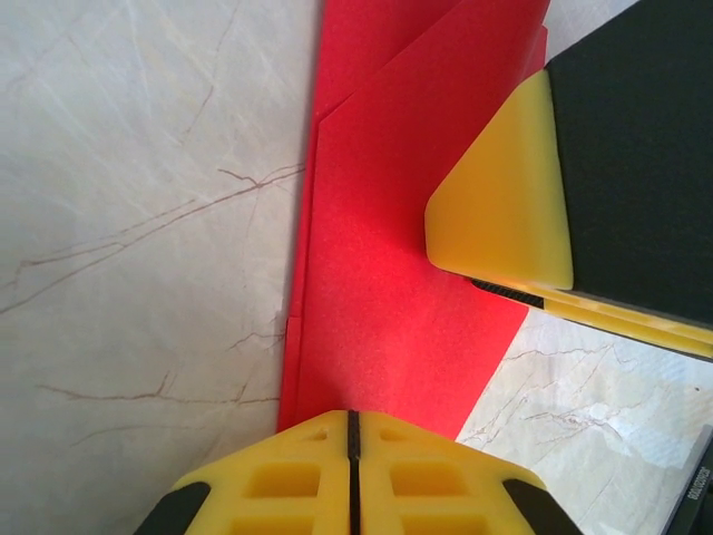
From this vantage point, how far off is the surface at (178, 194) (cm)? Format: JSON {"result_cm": 7.1}
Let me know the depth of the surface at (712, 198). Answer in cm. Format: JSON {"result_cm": 5.1}
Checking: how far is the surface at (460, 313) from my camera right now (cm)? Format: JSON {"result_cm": 11.7}
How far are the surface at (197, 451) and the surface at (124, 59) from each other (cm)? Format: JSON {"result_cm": 6.4}
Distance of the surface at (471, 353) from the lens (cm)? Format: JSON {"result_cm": 12.4}
